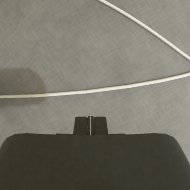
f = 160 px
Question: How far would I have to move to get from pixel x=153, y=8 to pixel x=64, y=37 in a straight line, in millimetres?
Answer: Approximately 144 mm.

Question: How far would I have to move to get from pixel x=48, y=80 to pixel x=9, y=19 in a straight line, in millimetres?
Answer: Approximately 133 mm.

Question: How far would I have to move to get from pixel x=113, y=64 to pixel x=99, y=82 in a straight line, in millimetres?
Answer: Approximately 32 mm.

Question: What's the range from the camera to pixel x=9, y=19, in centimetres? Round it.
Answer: It's 23 cm away.

